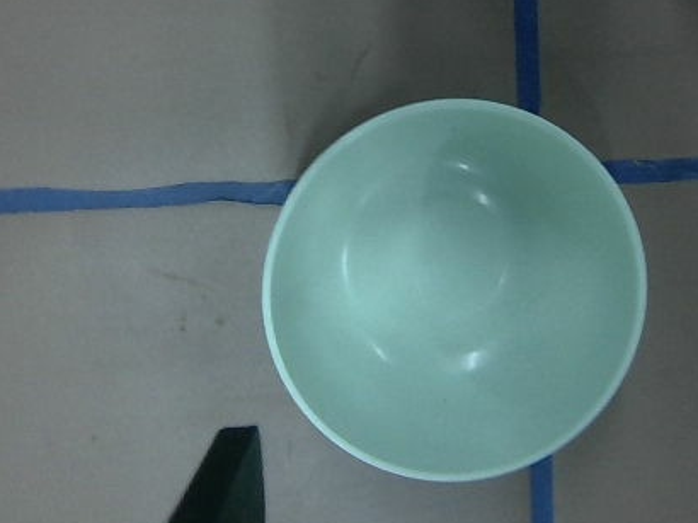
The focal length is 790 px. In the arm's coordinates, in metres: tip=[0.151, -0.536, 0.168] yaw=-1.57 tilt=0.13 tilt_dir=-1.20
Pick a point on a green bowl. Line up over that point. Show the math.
Green bowl: pixel (453, 281)
Spot straight below the gripper: (422, 272)
Error right in the image ≈ 0.013 m
Error up in the image ≈ -0.005 m
Image right, in the arm's axes = (cos(yaw), sin(yaw)) = (cos(-1.57), sin(-1.57)) = (0.001, -1.000)
Image up, in the arm's axes = (-sin(yaw), cos(yaw)) = (1.000, 0.001)
Move = error right * image right + error up * image up = 0.013 * (0.001, -1.000) + (-0.005) * (1.000, 0.001) = (-0.005, -0.013) m
Target = tip + move = (0.151, -0.536) + (-0.005, -0.013) = (0.146, -0.549) m
Length of the move = sqrt((-0.005)^2 + (-0.013)^2) = 0.014 m
Lined up already (within 0.02 m)? 0.014 < 0.02, so yes
